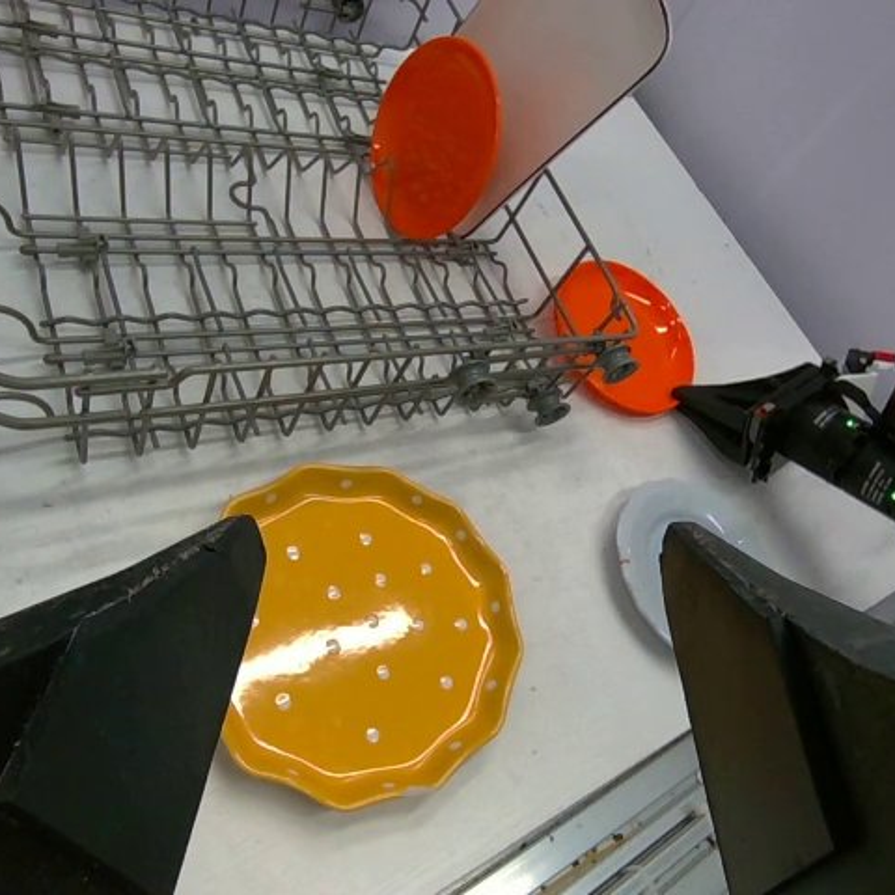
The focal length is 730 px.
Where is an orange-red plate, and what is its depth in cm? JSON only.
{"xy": [660, 345], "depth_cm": 68.2}
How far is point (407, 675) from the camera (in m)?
0.418
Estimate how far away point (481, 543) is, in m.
0.466
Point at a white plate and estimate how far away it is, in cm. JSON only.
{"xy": [657, 504], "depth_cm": 56.4}
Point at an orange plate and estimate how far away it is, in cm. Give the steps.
Location: (437, 129)
Edge pixels: (436, 40), (436, 235)
Span in pixels = 235 - 40 = 195 px
True span ≈ 14.3 cm
Distance from the camera = focal length · true span / span in pixels = 730 · 14.3 / 195 = 53.5 cm
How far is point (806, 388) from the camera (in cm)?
58.9
